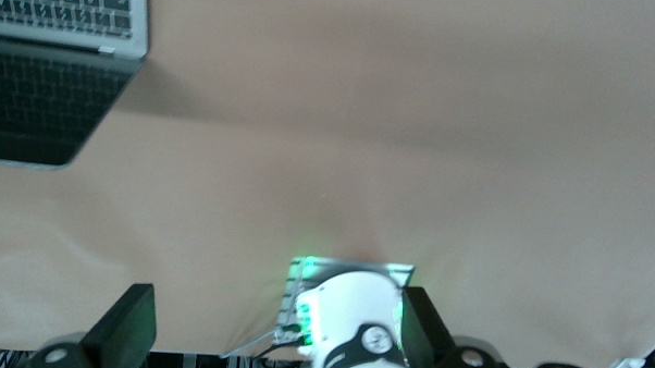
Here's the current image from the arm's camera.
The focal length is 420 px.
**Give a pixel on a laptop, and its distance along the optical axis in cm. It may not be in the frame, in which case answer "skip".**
(x=45, y=0), 41cm

